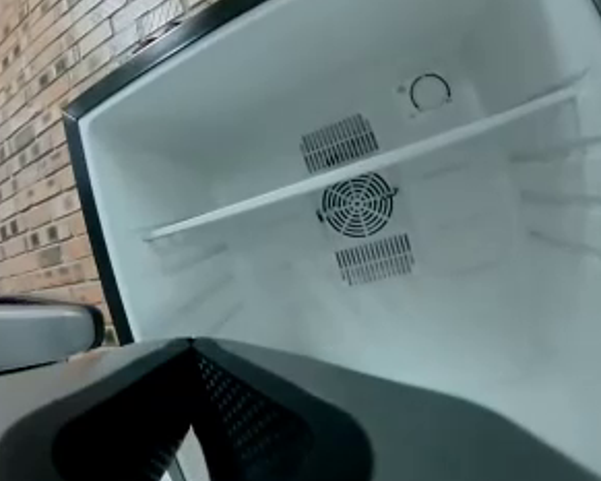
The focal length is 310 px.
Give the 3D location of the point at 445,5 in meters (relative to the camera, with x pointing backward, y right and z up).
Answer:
(-0.215, 0.131, 0.179)

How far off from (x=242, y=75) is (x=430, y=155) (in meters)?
0.222

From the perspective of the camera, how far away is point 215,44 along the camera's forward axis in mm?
177

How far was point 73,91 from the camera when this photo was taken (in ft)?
1.800

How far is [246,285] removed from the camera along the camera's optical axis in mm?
408

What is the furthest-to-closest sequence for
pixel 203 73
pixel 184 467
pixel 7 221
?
1. pixel 7 221
2. pixel 184 467
3. pixel 203 73

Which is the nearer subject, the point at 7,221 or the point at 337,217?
the point at 337,217

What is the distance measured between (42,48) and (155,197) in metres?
0.754

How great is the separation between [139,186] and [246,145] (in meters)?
0.158

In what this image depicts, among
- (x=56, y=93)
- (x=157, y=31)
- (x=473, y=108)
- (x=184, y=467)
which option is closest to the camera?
(x=184, y=467)

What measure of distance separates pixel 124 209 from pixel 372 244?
0.889 feet

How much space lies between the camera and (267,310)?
415 millimetres

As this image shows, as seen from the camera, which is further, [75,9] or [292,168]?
[75,9]

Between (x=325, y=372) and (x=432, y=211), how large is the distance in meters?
0.301

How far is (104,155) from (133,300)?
0.129m

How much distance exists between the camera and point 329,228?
37.9 cm

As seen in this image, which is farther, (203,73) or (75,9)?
(75,9)

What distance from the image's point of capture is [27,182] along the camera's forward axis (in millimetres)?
622

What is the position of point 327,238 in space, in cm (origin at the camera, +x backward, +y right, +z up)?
(-38.4, 3.2, 0.2)

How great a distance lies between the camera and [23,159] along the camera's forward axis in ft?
2.004

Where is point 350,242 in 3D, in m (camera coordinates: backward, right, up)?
(-0.379, 0.058, -0.003)

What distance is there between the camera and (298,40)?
20.8 centimetres

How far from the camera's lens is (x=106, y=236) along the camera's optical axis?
22.1cm
